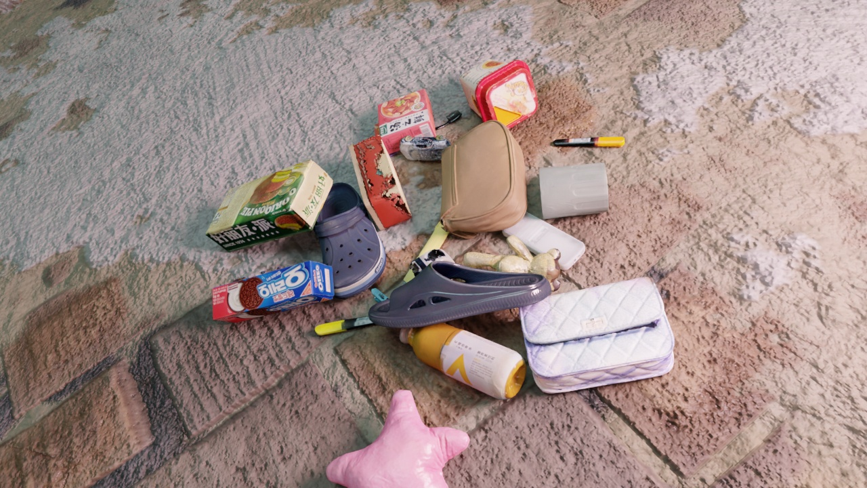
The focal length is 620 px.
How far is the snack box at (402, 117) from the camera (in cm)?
122.0
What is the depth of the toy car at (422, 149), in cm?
116.5
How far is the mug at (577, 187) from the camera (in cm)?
101.2
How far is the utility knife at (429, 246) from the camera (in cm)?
103.8
